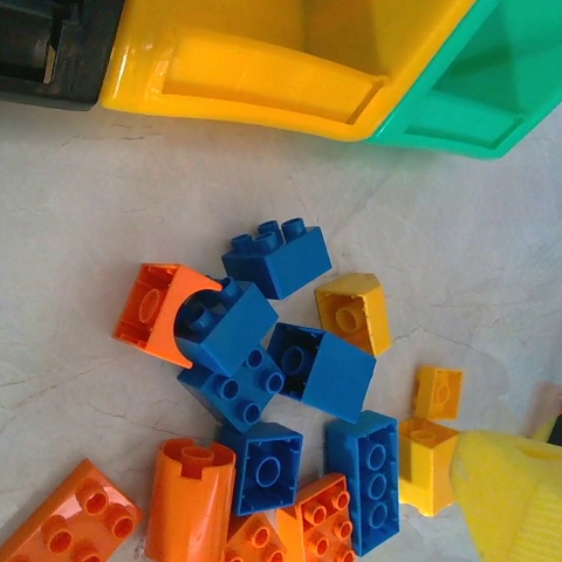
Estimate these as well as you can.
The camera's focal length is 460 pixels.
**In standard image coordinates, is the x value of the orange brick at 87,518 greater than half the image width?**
no

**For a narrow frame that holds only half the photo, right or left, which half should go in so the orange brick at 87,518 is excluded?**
right

